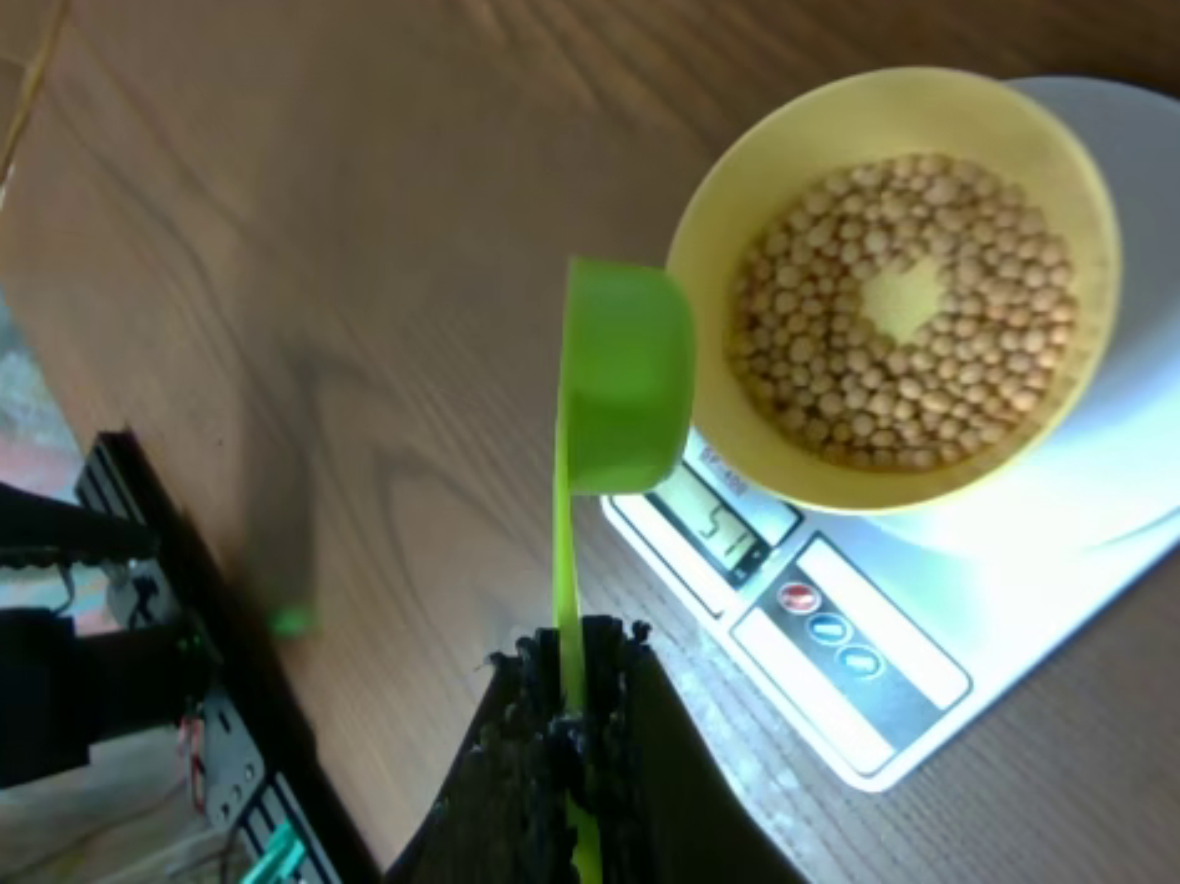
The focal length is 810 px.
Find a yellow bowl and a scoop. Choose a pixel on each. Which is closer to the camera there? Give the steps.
Yellow bowl: pixel (887, 113), depth ≈ 22.3 cm
Scoop: pixel (626, 382), depth ≈ 14.3 cm
Compare the depths: 14.3 < 22.3
Answer: scoop
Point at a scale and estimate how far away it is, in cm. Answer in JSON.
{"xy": [887, 618], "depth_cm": 26.7}
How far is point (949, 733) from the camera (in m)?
0.26
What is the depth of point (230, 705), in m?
0.47
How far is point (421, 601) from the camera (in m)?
0.42
